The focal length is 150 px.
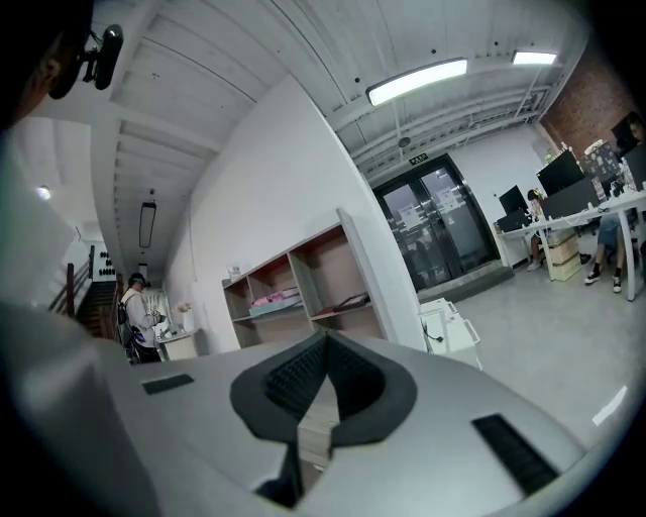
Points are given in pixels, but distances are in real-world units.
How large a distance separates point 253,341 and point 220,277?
1.937 feet

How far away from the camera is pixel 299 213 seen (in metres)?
0.699

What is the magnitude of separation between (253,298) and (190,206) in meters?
1.913

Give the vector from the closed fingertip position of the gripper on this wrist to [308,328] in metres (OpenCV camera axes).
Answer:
(-0.072, 0.286, 0.582)

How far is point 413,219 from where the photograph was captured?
267.3 centimetres

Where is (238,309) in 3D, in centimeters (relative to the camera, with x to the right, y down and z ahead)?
(-53.9, 32.2, 85.1)

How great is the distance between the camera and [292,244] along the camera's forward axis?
28.34 inches

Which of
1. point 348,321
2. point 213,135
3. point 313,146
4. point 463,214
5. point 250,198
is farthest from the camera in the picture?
point 463,214

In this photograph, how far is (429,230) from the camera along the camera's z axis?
252.3 cm

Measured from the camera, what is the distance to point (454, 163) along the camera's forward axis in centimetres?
210.7

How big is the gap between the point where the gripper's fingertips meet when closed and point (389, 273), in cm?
47.4

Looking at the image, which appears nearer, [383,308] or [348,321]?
[383,308]

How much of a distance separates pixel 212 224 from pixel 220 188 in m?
0.330

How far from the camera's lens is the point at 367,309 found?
55.6 cm

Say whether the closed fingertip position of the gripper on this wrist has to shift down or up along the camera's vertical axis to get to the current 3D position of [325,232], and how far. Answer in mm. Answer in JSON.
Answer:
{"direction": "up", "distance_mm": 138}

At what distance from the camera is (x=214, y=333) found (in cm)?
122.0

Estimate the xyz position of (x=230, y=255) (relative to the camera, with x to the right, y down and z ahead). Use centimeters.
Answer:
(-67.8, -1.5, 99.3)

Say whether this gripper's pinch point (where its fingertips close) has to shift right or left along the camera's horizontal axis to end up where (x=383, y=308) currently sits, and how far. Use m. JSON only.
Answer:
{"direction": "right", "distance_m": 0.196}

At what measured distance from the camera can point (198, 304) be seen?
1.393 metres

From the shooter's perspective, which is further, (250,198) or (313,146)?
(250,198)

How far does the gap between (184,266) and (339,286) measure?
88.96 inches

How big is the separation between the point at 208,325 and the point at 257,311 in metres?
1.237

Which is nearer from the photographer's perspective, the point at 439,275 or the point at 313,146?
the point at 313,146

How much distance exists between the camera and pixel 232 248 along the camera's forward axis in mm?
978

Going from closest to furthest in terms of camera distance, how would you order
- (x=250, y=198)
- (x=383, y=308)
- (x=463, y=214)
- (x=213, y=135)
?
(x=383, y=308)
(x=250, y=198)
(x=213, y=135)
(x=463, y=214)

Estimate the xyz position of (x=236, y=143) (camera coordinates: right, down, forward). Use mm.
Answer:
(-773, -1003, 1038)

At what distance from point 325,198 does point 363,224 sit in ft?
0.690
